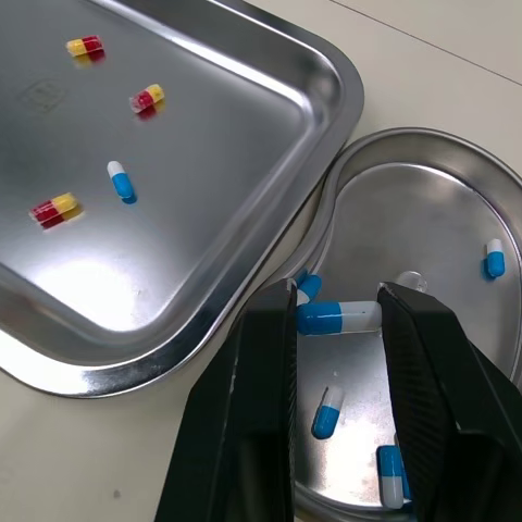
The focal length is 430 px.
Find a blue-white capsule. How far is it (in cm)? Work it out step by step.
Position in the image: (332, 401)
Opposite edges: (319, 439), (337, 386)
Span in the image = √((337 - 319)² + (439 - 386)²) = 56 px
Actual span ≈ 2.1 cm
Depth = focal length · actual span / span in the image = 430 · 2.1 / 56 = 16.1 cm
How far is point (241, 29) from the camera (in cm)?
23.3
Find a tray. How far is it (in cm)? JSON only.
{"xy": [88, 307], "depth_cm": 17.9}
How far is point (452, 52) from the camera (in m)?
0.278
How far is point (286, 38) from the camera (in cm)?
22.7
